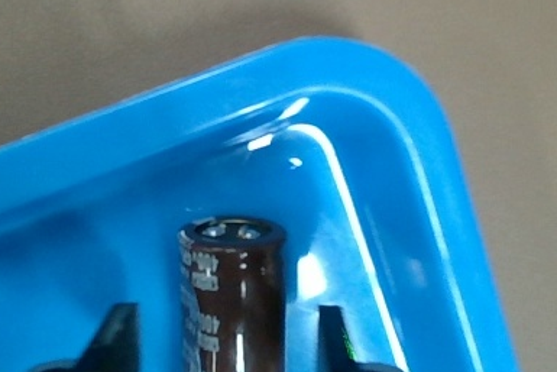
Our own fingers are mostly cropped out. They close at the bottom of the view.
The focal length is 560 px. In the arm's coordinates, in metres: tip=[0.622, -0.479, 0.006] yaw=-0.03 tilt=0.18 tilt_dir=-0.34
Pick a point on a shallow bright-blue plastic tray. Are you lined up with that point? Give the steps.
Shallow bright-blue plastic tray: at (430, 167)
Going straight down, the gripper lands at: (225, 355)
Error right in the image: about 0.051 m
Error up in the image: about 0.059 m
Image right, in the arm's axes = (cos(yaw), sin(yaw)) = (cos(-0.03), sin(-0.03)) = (1.000, -0.030)
Image up, in the arm's axes = (-sin(yaw), cos(yaw)) = (0.030, 1.000)
Move = error right * image right + error up * image up = 0.051 * (1.000, -0.030) + 0.059 * (0.030, 1.000) = (0.053, 0.057) m
Target = tip + move = (0.622, -0.479) + (0.053, 0.057) = (0.675, -0.422) m
Distance to move = sqrt(0.053^2 + 0.057^2) = 0.078 m
Lined up (within 0.02 m)? 0.078 >= 0.02, so no
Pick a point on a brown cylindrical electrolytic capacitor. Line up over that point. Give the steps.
Brown cylindrical electrolytic capacitor: at (230, 348)
Going straight down, the gripper lands at: (225, 355)
Error right in the image: about 0.000 m
Error up in the image: about 0.015 m
Image right, in the arm's axes = (cos(yaw), sin(yaw)) = (cos(-0.03), sin(-0.03)) = (1.000, -0.030)
Image up, in the arm's axes = (-sin(yaw), cos(yaw)) = (0.030, 1.000)
Move = error right * image right + error up * image up = 0.000 * (1.000, -0.030) + 0.015 * (0.030, 1.000) = (0.000, 0.015) m
Target = tip + move = (0.622, -0.479) + (0.000, 0.015) = (0.622, -0.464) m
Distance to move = sqrt(0.000^2 + 0.015^2) = 0.015 m
Lined up before moving (within 0.02 m)? 0.015 < 0.02, so yes
